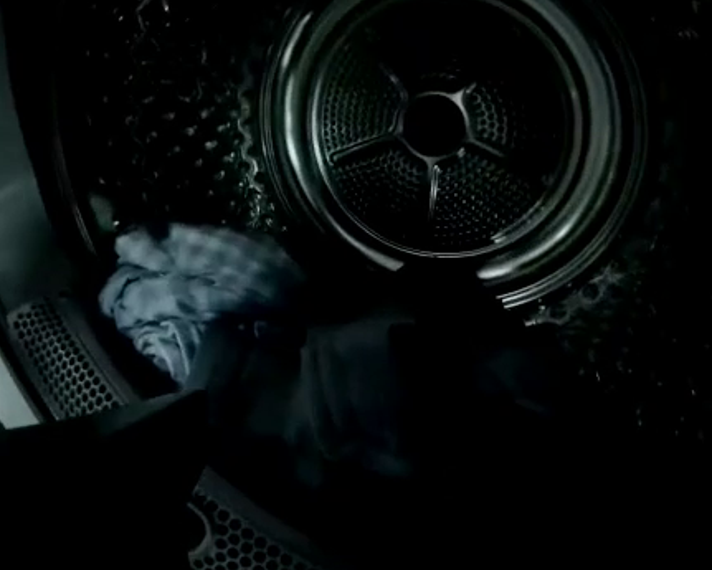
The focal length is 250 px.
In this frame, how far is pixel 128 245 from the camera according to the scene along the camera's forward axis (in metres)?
0.160

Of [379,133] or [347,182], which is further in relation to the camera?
[347,182]

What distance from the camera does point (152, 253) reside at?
16.6cm

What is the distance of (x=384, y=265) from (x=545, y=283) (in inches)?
9.98

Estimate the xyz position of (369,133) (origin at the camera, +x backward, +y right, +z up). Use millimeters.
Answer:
(-358, 23, 240)

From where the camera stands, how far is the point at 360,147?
37.6 centimetres

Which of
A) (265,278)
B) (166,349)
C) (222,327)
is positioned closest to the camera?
(166,349)

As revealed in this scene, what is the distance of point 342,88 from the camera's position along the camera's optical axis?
0.336m

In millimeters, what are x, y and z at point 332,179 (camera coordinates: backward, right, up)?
(-422, -40, 189)

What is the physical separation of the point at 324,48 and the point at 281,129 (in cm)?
15.2

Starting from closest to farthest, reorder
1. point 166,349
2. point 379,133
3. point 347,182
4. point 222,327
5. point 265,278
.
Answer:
point 166,349 < point 222,327 < point 265,278 < point 379,133 < point 347,182

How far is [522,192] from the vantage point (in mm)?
313

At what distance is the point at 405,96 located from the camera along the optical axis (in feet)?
1.025

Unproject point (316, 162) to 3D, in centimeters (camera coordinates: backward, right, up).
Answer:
(-41.2, -6.9, 21.8)

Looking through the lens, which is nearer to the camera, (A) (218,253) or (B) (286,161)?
(A) (218,253)

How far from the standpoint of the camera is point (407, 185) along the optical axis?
1.243 feet

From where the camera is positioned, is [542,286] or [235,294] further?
[542,286]

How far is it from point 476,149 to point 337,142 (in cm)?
22.0

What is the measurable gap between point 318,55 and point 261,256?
35.9 cm

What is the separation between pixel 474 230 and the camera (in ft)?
1.197

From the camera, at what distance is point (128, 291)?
0.467ft

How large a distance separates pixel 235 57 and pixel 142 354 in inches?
15.55

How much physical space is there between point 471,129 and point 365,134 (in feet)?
0.528
